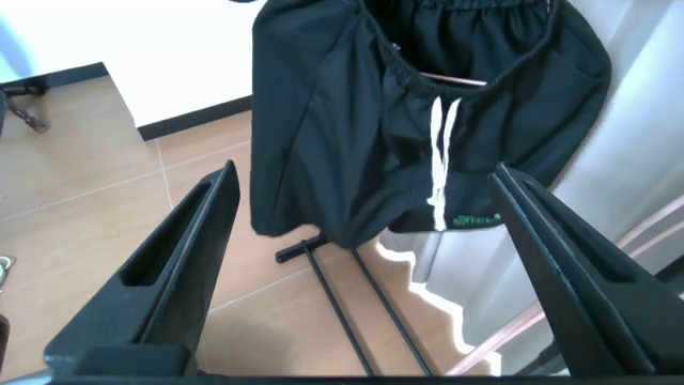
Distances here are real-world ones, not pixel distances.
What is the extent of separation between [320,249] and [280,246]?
0.168 meters

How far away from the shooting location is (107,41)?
148.3 cm

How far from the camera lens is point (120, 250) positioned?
4.495 feet

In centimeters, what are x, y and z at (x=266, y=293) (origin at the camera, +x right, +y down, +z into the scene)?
(-28.0, 37.9, 131.0)

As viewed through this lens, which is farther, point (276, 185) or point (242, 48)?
point (242, 48)

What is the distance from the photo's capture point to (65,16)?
1962mm

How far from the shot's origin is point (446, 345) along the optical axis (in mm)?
1206

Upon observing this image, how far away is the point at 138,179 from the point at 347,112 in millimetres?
1477

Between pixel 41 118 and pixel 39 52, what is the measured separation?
17.16 inches

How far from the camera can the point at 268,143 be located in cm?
62.2

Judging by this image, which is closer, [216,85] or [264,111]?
[264,111]

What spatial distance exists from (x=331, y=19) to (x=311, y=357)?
1047 millimetres

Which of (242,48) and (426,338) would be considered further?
(242,48)

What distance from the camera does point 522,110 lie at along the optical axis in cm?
51.2

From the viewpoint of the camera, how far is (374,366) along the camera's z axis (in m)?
1.163

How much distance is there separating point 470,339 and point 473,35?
101.8 centimetres

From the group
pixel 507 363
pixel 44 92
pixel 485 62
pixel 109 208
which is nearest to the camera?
pixel 485 62

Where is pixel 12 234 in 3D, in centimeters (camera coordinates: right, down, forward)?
(-136.0, 16.6, 139.6)

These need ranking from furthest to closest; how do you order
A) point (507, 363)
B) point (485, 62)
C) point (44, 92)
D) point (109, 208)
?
point (44, 92), point (109, 208), point (507, 363), point (485, 62)

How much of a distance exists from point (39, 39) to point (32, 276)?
1.539 m

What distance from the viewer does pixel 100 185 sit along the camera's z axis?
5.242ft

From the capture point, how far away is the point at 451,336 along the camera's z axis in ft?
4.035

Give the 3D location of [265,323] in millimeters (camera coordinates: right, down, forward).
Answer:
(-268, 465, 1233)
